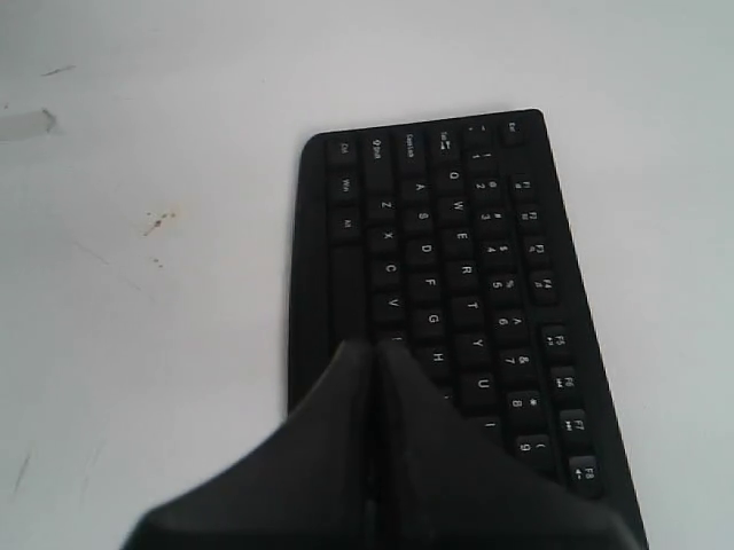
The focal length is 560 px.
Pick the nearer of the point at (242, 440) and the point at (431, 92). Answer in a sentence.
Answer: In the depth comparison of the point at (242, 440) and the point at (431, 92), the closer one is the point at (242, 440).
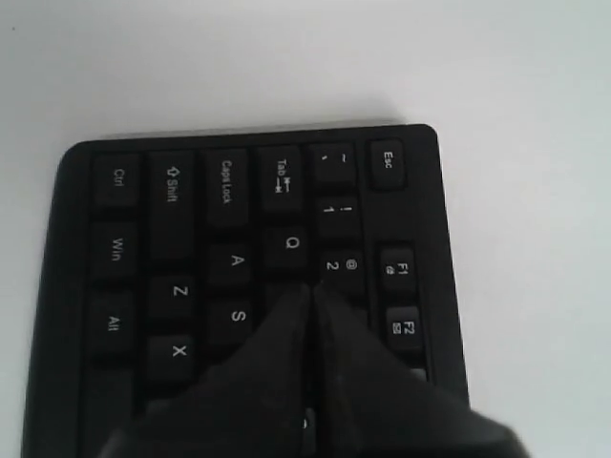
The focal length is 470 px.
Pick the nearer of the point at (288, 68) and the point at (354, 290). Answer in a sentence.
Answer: In the depth comparison of the point at (288, 68) and the point at (354, 290), the closer one is the point at (354, 290).
